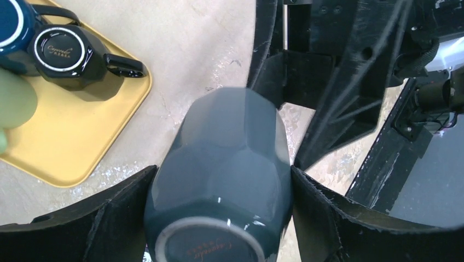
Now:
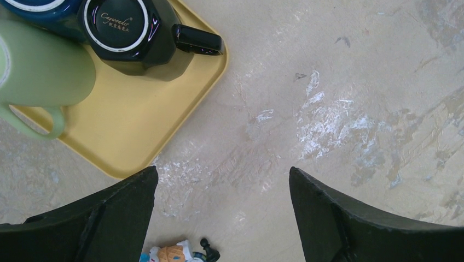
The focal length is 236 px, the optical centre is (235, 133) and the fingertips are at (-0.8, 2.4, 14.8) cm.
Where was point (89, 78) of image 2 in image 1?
[31, 103]
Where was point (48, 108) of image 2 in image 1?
out of view
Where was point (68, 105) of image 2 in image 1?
[10, 127]
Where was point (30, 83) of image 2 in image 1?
out of view
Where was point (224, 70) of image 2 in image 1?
[149, 88]
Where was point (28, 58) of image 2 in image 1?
out of view
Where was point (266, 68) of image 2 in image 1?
[182, 85]
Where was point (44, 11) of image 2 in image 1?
out of view
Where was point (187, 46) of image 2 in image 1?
[117, 71]
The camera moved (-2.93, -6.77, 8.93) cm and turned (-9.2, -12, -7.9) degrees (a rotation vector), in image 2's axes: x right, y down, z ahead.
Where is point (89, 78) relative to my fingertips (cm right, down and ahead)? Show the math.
Same point in image 1: (31, 103)
Lens distortion: small
With the camera's turn undone = (31, 103) rotated by (9.2, 12, 7.9) degrees = (107, 48)
Parallax in y = 48 - 78 = -30 px
Pixels from centre = 48 - 133 = -85 px
Depth = (focal length × move down - pixels from centre × move ahead) / parallax = (236 × (-6.77) - (-85) × 8.93) / (-30) = (-1597.72 - (-759.05)) / (-30) = -838.67 / (-30) = 28.0 cm
Right of the camera ≈ -17.6 cm
Down from the camera ≈ -6.5 cm
Offset = (right, down, depth) - fingertips = (-17.6, -6.5, 28.0) - (-0.8, 2.4, 14.8) = (-16.8, -8.9, 13.2) cm
Would the fingertips close on that exact spot? no
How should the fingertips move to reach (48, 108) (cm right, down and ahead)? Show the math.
Same point in image 1: out of view, so can't triangulate
Depth ≈ 26.0 cm
Right of the camera ≈ -20.9 cm
Down from the camera ≈ -2.8 cm
Offset = (right, down, depth) - fingertips = (-20.9, -2.8, 26.0) - (-0.8, 2.4, 14.8) = (-20.1, -5.2, 11.2) cm
Would the fingertips close on that exact spot? no
